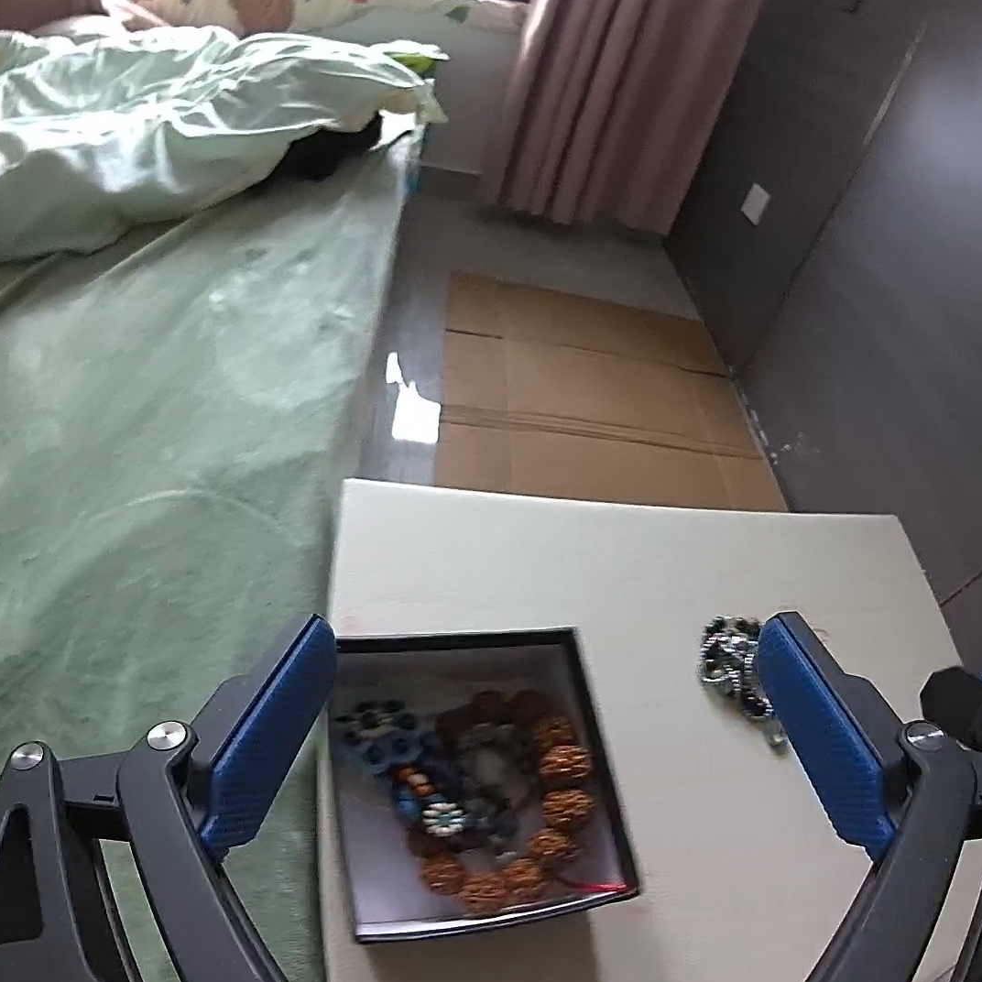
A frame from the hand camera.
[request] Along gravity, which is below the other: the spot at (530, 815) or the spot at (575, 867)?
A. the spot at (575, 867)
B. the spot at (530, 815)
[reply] B
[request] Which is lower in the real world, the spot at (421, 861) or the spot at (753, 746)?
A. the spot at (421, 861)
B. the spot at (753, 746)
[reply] B
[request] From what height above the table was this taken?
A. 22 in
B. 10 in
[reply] B
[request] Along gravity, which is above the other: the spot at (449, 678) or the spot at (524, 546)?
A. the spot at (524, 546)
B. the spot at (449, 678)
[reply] B
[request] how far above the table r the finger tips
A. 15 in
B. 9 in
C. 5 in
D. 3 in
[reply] C
